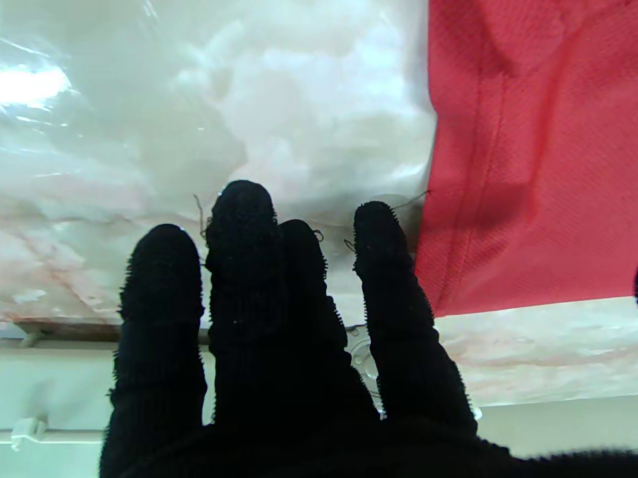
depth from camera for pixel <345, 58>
10.4 centimeters
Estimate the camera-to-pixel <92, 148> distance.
12.5 centimeters
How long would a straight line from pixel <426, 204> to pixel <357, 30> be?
7.5 centimeters
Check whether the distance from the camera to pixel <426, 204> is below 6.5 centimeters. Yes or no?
no
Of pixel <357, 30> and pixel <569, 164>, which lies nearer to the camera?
pixel <357, 30>
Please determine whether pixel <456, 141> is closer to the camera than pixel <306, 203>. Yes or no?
yes
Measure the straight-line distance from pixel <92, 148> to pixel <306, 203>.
7.8 centimeters
